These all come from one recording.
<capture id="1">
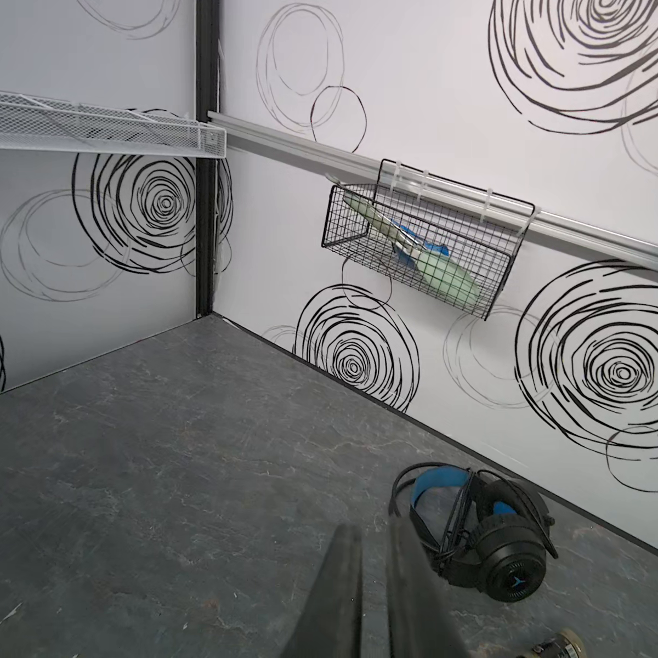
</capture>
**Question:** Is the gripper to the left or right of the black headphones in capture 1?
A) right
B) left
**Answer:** B

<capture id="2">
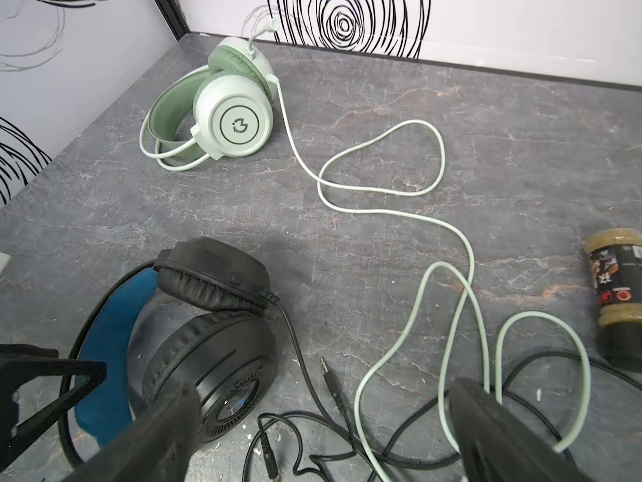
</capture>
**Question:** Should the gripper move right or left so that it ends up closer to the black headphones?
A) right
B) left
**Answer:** B

